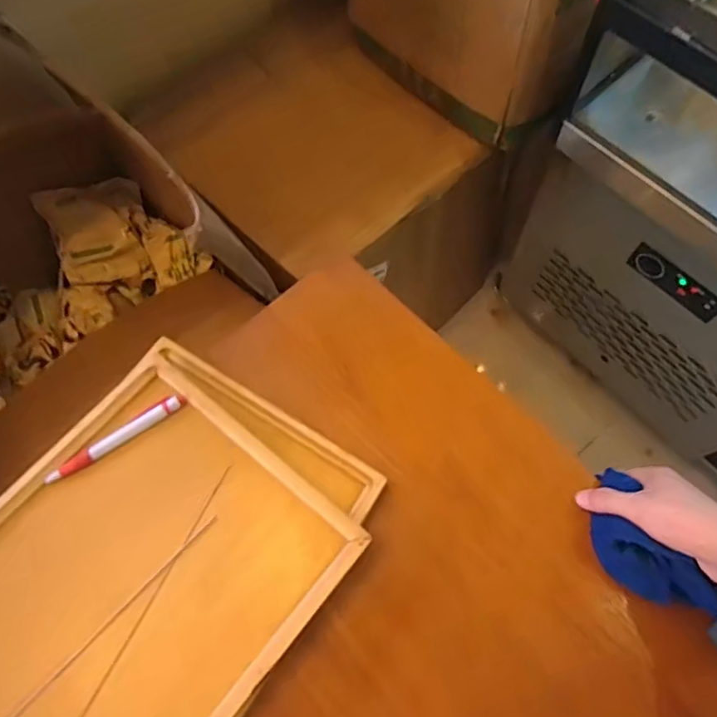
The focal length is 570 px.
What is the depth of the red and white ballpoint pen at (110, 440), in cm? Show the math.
Edge pixels: (44, 484), (183, 398)
Physical span parallel to the image plane ≈ 14.0 cm
Apparent span = √((183 - 44)² + (484 - 398)²) = 163 px
Distance from the camera = focal length × physical span / apparent span = 570 × 14.0 / 163 = 49.0 cm
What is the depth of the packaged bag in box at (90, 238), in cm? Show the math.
Edge pixels: (35, 210), (141, 192)
Physical span parallel to the image plane ≈ 17.6 cm
Apparent span = √((141 - 35)² + (210 - 192)²) = 108 px
Distance from the camera = focal length × physical span / apparent span = 570 × 17.6 / 108 = 92.9 cm
